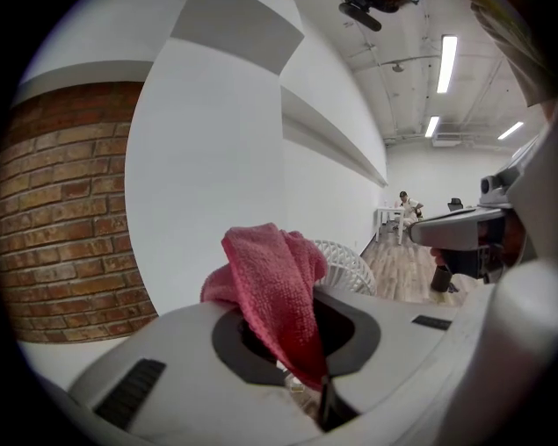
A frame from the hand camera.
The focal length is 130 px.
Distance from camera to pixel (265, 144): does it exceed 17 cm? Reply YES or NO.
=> YES.
